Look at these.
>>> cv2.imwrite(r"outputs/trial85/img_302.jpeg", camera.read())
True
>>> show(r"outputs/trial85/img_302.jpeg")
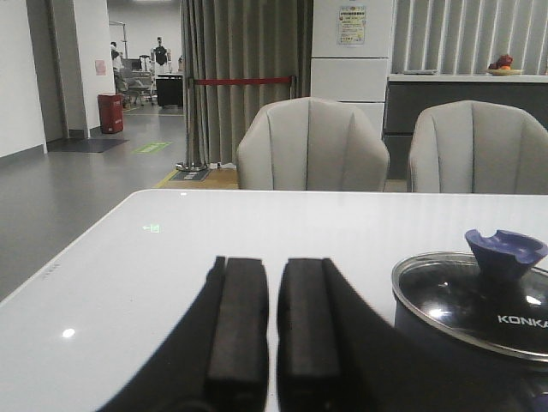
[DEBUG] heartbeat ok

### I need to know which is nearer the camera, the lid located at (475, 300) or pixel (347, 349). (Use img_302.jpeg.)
Pixel (347, 349) is the nearer one.

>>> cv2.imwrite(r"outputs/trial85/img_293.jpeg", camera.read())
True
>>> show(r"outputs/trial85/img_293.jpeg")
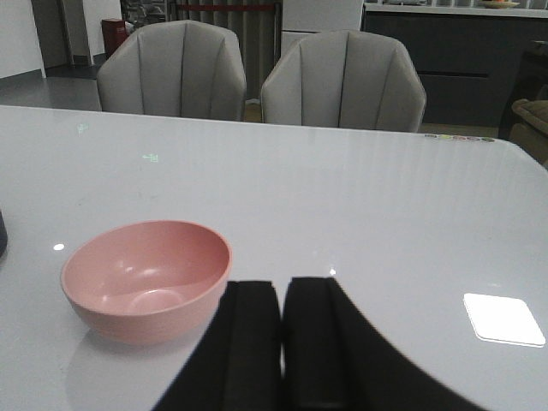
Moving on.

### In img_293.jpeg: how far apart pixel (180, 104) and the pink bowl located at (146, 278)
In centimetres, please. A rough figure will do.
Straight line: 113 cm.

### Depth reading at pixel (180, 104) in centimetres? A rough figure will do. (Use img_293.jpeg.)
I'd estimate 143 cm.

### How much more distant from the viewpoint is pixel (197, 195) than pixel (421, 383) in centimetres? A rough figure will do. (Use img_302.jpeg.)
Approximately 82 cm.

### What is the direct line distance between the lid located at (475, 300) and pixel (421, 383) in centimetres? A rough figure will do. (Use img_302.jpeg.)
29 cm

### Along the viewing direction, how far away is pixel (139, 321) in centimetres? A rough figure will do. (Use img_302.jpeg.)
Around 46 cm.

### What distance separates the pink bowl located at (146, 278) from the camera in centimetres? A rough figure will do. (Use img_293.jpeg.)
Depth: 38 cm.

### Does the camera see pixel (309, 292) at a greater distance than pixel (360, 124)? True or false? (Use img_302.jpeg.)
False.

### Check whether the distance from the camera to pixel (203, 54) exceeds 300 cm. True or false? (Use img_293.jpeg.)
False.

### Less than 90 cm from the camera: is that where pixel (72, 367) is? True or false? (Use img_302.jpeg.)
True.

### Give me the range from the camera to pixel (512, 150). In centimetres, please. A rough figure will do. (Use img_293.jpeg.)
Estimated at 80 cm.

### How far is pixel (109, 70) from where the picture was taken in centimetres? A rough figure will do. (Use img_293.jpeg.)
133 cm, roughly.

